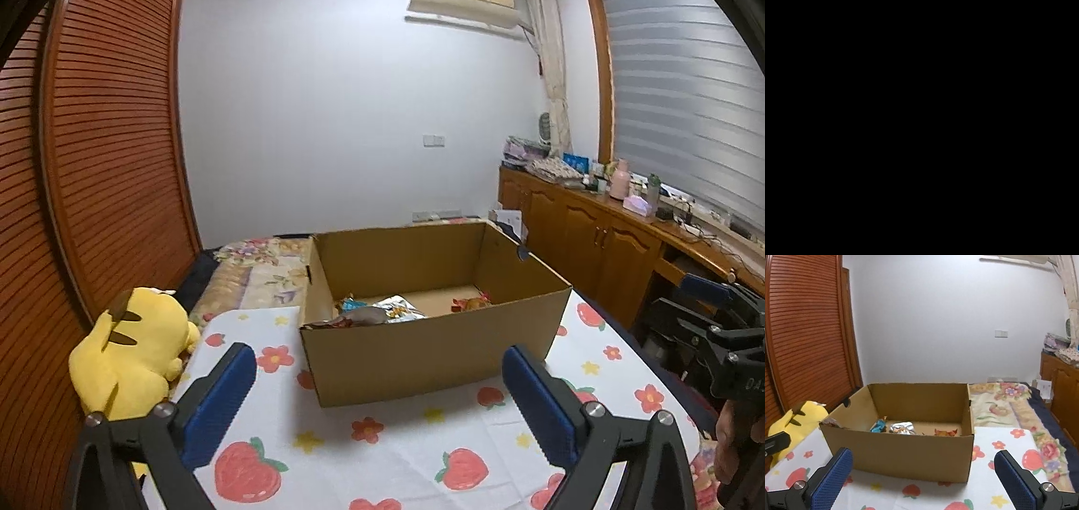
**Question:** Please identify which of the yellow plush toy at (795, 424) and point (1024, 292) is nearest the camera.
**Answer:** the yellow plush toy at (795, 424)

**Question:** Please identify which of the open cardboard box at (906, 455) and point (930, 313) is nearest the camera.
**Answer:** the open cardboard box at (906, 455)

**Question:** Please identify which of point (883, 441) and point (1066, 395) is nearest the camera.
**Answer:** point (883, 441)

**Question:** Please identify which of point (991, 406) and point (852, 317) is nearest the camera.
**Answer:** point (991, 406)

